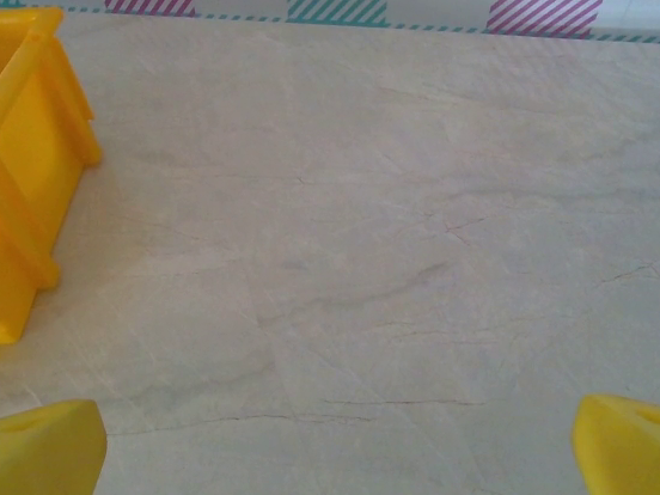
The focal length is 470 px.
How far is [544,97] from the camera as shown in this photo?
32.7 cm

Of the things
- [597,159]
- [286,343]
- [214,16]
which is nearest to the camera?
[286,343]

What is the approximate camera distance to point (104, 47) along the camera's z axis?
1.229 feet

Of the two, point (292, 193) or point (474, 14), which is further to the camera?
point (474, 14)

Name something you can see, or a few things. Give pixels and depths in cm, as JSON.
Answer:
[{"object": "yellow bin", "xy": [13, 196], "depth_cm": 19.8}]

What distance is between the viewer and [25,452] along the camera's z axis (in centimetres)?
7.1

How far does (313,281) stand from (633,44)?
0.34 meters

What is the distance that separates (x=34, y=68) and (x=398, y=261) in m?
0.20

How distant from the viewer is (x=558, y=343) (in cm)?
20.4

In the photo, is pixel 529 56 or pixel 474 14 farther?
pixel 474 14

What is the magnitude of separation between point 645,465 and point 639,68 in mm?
373

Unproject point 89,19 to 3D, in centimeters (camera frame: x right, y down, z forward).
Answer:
(-21.1, -19.9, 40.7)

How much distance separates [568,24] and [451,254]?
294 mm

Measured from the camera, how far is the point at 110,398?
18.9 cm

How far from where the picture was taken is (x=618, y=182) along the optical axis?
270 millimetres

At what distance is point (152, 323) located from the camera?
21.1cm

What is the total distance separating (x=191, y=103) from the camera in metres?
0.32

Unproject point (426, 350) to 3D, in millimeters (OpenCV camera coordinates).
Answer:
(41, 44, 202)
